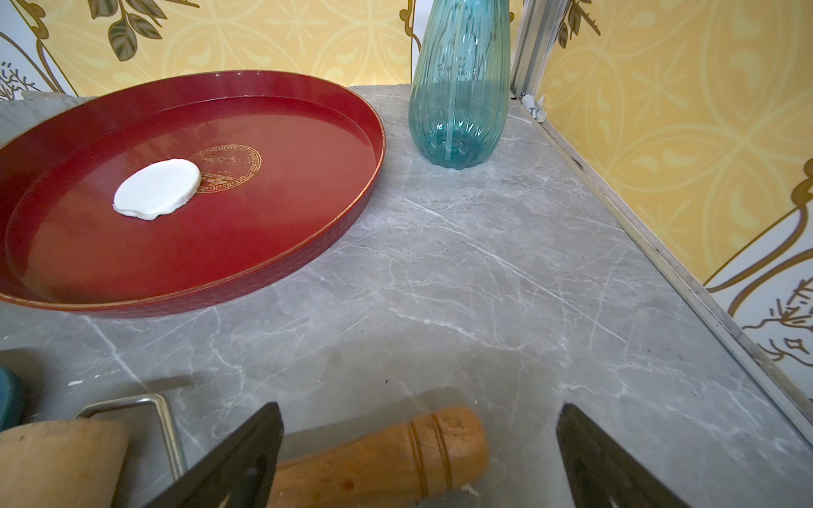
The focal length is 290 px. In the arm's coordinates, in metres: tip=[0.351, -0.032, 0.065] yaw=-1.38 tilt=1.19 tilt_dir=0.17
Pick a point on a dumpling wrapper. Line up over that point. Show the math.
Dumpling wrapper: at (157, 187)
Going straight down, the gripper lands at: (412, 440)
Error right in the picture ≈ -0.212 m
Error up in the picture ≈ 0.167 m
Picture right, in the arm's axes = (cos(yaw), sin(yaw)) = (cos(-1.38), sin(-1.38)) = (0.190, -0.982)
Picture up, in the arm's axes = (-sin(yaw), cos(yaw)) = (0.982, 0.190)
Move = error right · picture right + error up · picture up = -0.212 · (0.190, -0.982) + 0.167 · (0.982, 0.190) = (0.124, 0.240) m
Target = tip + move = (0.351, -0.032) + (0.124, 0.240) = (0.475, 0.208) m
Distance to move = √(0.124² + 0.240²) = 0.270 m
Lined up already (within 0.02 m)? 0.270 ≥ 0.02, so no
